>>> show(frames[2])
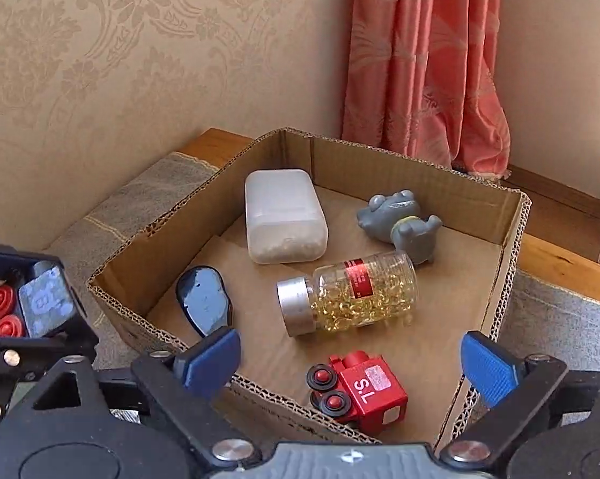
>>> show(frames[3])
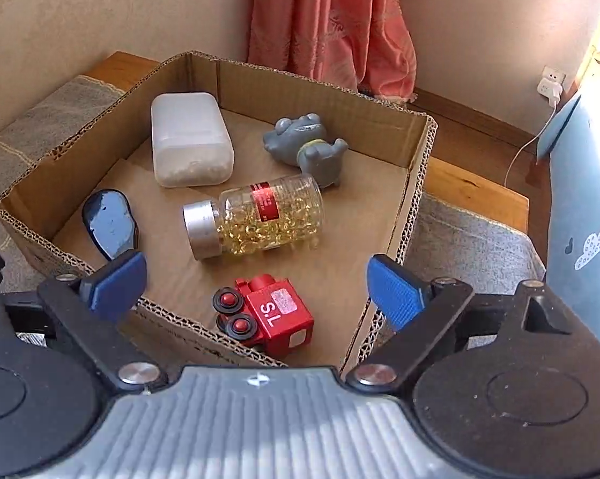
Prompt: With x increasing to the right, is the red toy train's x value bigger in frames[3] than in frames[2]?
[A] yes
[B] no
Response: [B] no

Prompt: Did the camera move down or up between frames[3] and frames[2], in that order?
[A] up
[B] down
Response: [A] up

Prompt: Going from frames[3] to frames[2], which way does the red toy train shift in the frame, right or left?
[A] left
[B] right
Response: [B] right

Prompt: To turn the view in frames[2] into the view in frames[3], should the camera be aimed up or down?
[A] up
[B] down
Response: [B] down

